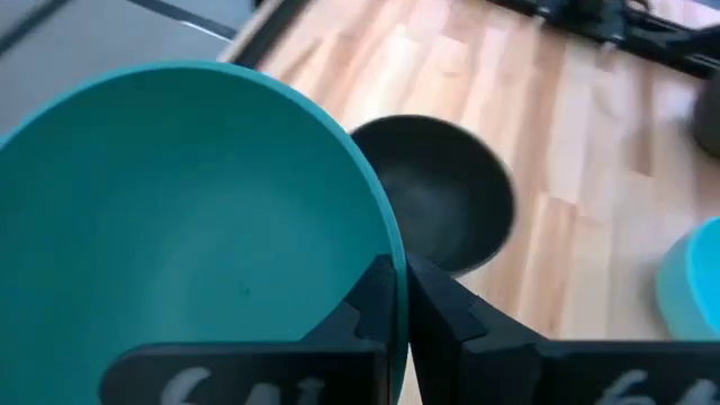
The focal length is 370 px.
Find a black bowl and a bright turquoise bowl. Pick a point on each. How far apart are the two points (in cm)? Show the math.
Black bowl: pixel (441, 172), depth: about 33.8 cm
Bright turquoise bowl: pixel (198, 225), depth: about 15.0 cm
Offset across the image: about 14.5 cm
Depth offset = 33.8 - 15.0 = 18.8 cm
Distance = sqrt(offset across the image^2 + depth offset^2) = sqrt(14.5^2 + 18.8^2) = 23.7 cm
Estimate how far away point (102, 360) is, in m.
0.137
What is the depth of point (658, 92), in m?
0.503
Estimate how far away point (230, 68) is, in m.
0.109
